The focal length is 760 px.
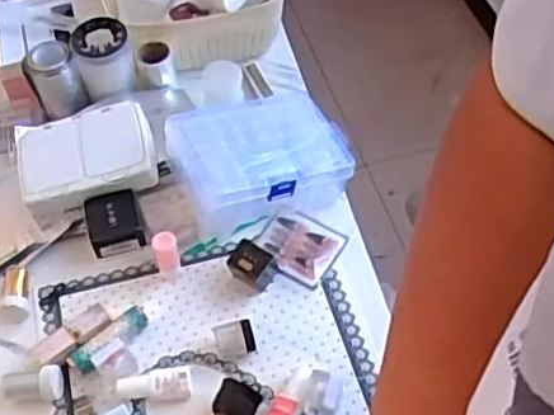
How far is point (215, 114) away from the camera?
2.471 ft

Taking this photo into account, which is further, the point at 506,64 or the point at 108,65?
the point at 108,65

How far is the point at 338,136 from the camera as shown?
792 mm

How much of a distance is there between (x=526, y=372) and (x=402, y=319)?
125 mm

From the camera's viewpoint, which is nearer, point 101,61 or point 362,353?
point 362,353

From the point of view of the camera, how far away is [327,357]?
0.689 meters

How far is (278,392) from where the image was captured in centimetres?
67.0

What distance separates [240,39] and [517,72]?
490mm

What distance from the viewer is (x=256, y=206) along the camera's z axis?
0.744 m

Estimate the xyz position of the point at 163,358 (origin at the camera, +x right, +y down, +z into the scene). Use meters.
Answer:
(-0.104, 0.138, 0.686)

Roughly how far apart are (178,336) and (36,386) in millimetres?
136

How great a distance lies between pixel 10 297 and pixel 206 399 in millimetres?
210

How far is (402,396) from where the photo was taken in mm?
445

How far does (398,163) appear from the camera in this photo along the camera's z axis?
1767mm

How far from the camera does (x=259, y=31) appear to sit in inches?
34.09

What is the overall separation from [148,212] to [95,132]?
0.114 metres

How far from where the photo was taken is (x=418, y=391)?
437 millimetres

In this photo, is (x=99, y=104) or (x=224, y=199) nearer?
(x=224, y=199)

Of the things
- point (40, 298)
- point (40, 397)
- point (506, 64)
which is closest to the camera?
point (506, 64)

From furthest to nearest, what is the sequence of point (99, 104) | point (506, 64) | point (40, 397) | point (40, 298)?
point (99, 104) → point (40, 298) → point (40, 397) → point (506, 64)

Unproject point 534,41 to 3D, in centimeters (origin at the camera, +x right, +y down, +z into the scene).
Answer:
(12.9, -8.4, 39.9)

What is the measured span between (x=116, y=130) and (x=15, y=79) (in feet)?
0.456

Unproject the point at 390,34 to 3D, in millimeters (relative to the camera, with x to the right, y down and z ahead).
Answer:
(284, -438, 1970)
